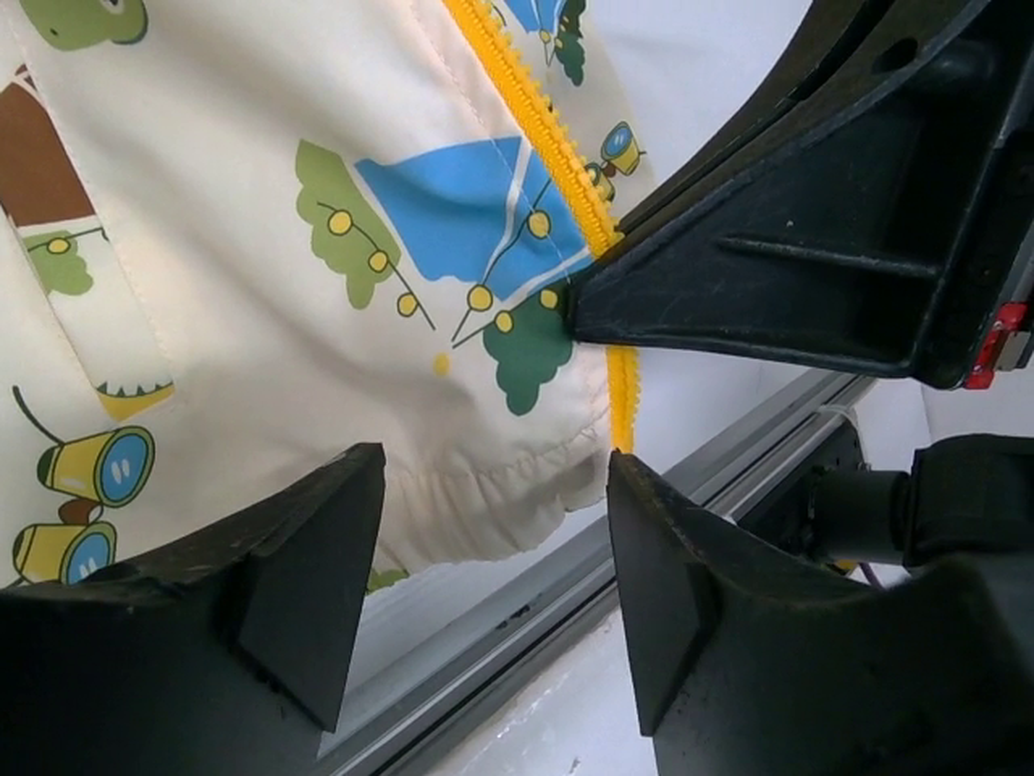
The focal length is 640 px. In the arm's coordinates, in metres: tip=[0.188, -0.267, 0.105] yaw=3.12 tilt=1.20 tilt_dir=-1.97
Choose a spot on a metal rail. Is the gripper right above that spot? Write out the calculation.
Metal rail: pixel (533, 598)
Where the gripper would land: (486, 465)
Gap right in the picture ≈ 0.112 m
Gap up in the picture ≈ -0.052 m
Picture right, in the arm's axes = (cos(yaw), sin(yaw)) = (cos(3.12), sin(3.12)) = (-1.000, 0.022)
Picture up, in the arm's axes = (-sin(yaw), cos(yaw)) = (-0.022, -1.000)
Move = gap right × picture right + gap up × picture up = 0.112 × (-1.000, 0.022) + (-0.052) × (-0.022, -1.000) = (-0.111, 0.054) m
Goal = tip + move = (0.188, -0.267) + (-0.111, 0.054) = (0.077, -0.213) m
Distance to move = √((-0.111)² + 0.054²) = 0.123 m
Lined up (within 0.02 m)? 0.123 ≥ 0.02, so no
